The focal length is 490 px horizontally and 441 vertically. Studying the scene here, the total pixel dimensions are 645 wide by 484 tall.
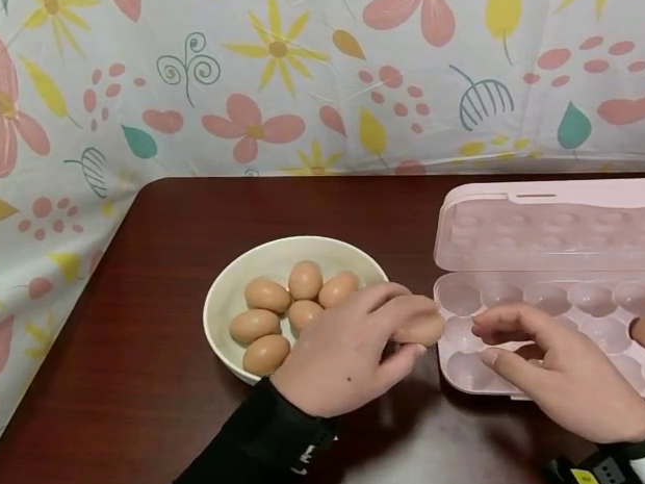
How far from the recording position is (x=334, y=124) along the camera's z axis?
27.58 inches

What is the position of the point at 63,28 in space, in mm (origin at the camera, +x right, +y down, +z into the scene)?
(-315, -288, 595)

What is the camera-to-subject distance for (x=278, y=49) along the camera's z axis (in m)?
0.60

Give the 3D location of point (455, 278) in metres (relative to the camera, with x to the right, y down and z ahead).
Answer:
(0.158, 0.048, 0.582)

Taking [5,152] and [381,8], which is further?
[381,8]

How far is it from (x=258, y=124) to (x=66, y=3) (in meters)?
0.28

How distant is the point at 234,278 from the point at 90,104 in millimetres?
332

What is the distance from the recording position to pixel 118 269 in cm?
73.8

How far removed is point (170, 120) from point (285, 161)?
0.19m

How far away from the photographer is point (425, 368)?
550 millimetres

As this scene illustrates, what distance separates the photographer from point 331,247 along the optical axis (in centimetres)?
58.8

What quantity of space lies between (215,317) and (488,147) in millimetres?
454

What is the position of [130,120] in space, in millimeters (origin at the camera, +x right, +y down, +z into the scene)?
(-290, -203, 744)

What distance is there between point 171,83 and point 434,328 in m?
0.51

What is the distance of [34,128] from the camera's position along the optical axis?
523mm

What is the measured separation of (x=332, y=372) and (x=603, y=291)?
0.36 m

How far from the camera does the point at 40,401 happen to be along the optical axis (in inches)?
22.75

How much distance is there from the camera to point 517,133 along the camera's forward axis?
666 millimetres

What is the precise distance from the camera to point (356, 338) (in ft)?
1.28
